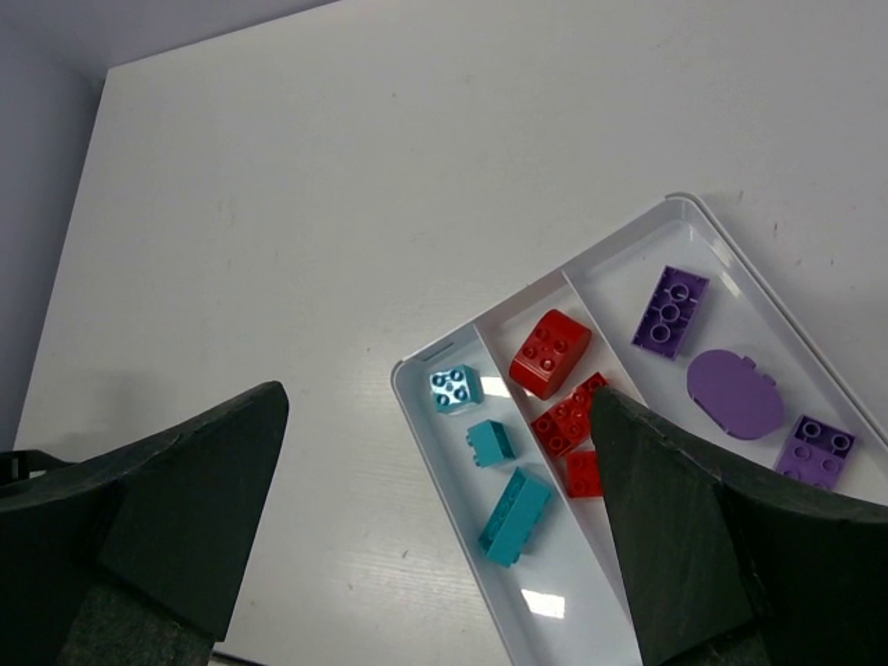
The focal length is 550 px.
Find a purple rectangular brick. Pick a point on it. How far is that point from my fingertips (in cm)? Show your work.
Where the fingertips would meet: at (435, 398), depth ≈ 14.9 cm
Purple rectangular brick: at (680, 290), depth ≈ 39.1 cm
Ahead = object depth − fingertip depth = 39.1 − 14.9 = 24.2 cm
Right of the fingertips ≈ 16.7 cm
Down from the fingertips ≈ -4.7 cm
Total distance = √(ahead² + right² + down²) = √(24.2² + 16.7² + (-4.7)²) = 29.8 cm
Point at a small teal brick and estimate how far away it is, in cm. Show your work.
Pixel: (489, 437)
Opposite edges: (482, 422), (496, 464)
Span in pixels = √((496 − 482)² + (464 − 422)²) = 44 px
Physical span ≈ 3.2 cm
Distance from the camera = focal length × physical span / span in pixels = 550 × 3.2 / 44 = 40.0 cm
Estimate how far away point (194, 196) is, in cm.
64.2
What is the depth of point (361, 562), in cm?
45.4
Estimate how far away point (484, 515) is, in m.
0.419
